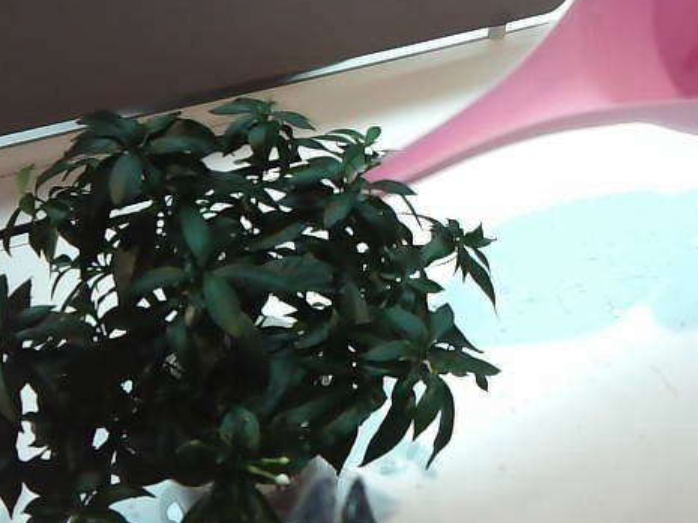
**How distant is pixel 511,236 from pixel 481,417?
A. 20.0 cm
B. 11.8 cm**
A

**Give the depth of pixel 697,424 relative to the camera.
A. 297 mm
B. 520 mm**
B

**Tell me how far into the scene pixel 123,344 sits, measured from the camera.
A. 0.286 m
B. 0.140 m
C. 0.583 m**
A

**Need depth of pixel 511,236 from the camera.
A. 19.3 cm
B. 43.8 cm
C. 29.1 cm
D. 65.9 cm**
D

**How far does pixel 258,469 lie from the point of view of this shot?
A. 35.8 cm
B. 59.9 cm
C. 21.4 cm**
C

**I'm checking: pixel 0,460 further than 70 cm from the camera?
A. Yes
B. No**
B

